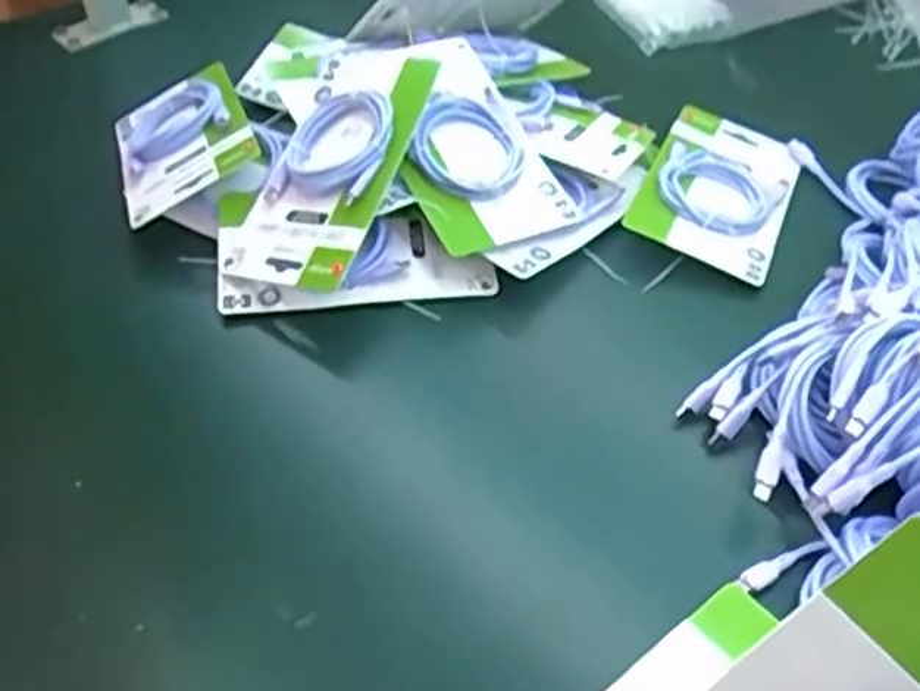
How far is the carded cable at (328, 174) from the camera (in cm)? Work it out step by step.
Endpoints: (411, 57), (300, 290)
Actual span ≈ 16.9 cm
Span in pixels = √((411 - 300)² + (290 - 57)²) = 258 px
Focal length ≈ 910 px
Depth = focal length · actual span / span in pixels = 910 · 16.9 / 258 = 59.6 cm
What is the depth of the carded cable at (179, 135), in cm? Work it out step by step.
Endpoints: (122, 185), (244, 110)
Actual span ≈ 10.6 cm
Span in pixels = √((244 - 122)² + (185 - 110)²) = 143 px
Depth = focal length · actual span / span in pixels = 910 · 10.6 / 143 = 67.5 cm
